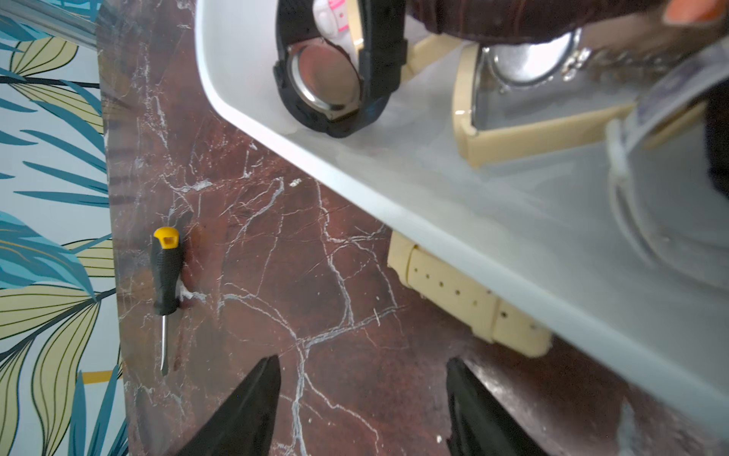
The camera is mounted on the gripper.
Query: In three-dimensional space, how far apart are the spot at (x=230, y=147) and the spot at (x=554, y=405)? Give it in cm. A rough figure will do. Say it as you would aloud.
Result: twenty-six centimetres
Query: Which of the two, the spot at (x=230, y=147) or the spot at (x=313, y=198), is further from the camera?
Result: the spot at (x=230, y=147)
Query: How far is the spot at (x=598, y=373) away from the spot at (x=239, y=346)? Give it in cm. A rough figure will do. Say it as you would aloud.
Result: twenty-three centimetres
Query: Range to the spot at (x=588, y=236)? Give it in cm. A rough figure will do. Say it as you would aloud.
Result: nine centimetres
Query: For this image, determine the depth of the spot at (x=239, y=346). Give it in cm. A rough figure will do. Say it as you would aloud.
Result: twenty-two centimetres
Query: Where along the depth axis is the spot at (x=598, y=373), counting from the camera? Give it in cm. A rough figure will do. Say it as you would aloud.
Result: nine centimetres
